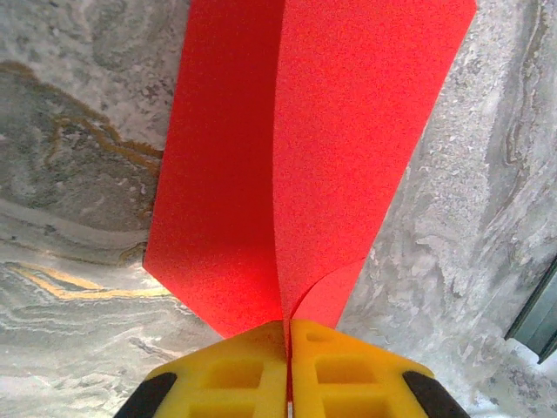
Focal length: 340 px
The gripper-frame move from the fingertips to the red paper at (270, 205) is 4 millimeters left, 39 millimeters up and 1 millimeter forward.
